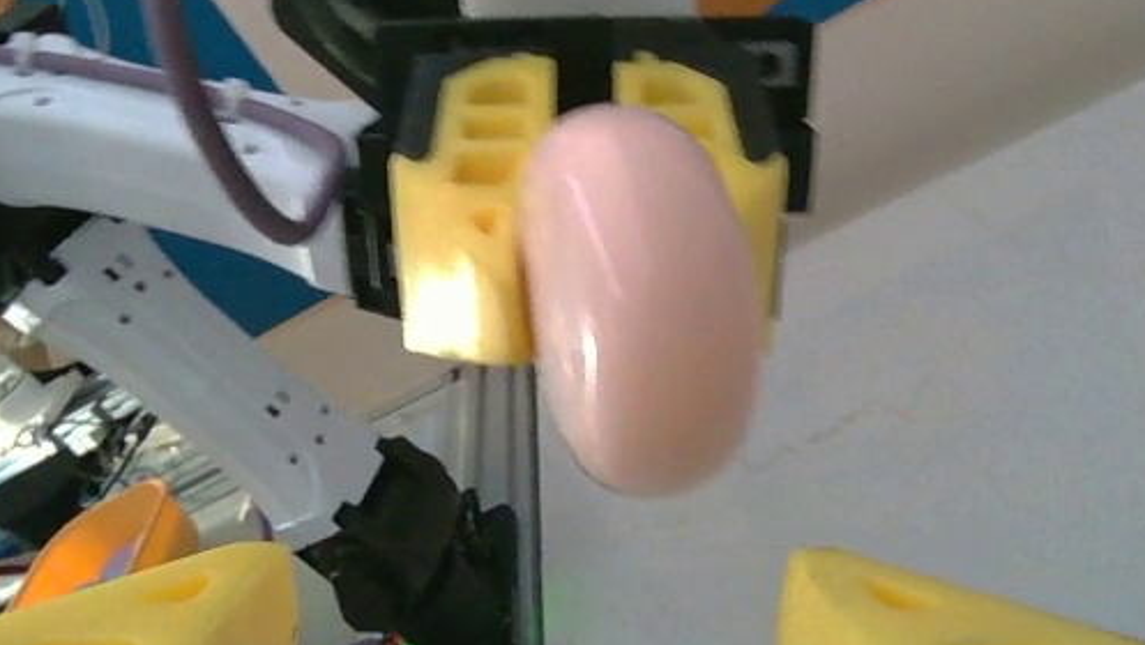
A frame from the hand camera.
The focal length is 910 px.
| width across the pink earbud | 27 millimetres |
| real length of the pink earbud | 47 millimetres |
